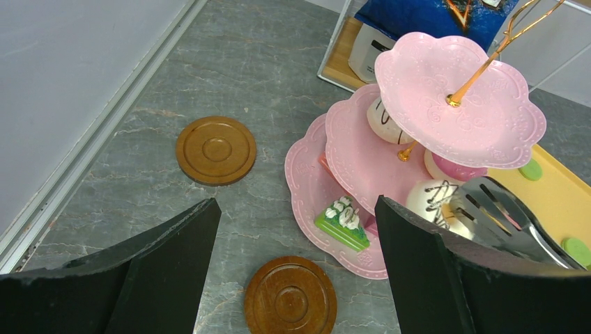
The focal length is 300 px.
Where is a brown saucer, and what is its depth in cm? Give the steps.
Position in the image: (290, 299)
Endpoints: (245, 295), (335, 295)
Apparent size = 335 - 245 = 90 px
Physical size ≈ 10.7 cm
Depth = focal length × physical size / apparent size = 300 × 10.7 / 90 = 35.7 cm
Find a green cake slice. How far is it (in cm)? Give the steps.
Position in the image: (337, 220)
Endpoints: (329, 206), (358, 251)
Apparent size = √((358 - 329)² + (251 - 206)²) = 54 px
Physical size ≈ 7.1 cm
Depth = focal length × physical size / apparent size = 300 × 7.1 / 54 = 39.4 cm
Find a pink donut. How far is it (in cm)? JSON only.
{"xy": [462, 173], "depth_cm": 32.6}
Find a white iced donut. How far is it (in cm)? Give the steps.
Position in the image: (385, 126)
Endpoints: (370, 106), (400, 143)
Apparent size = √((400 - 370)² + (143 - 106)²) = 48 px
Physical size ≈ 6.0 cm
Depth = focal length × physical size / apparent size = 300 × 6.0 / 48 = 37.5 cm
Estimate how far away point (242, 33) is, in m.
0.55
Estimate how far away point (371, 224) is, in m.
0.40
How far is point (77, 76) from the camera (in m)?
0.40
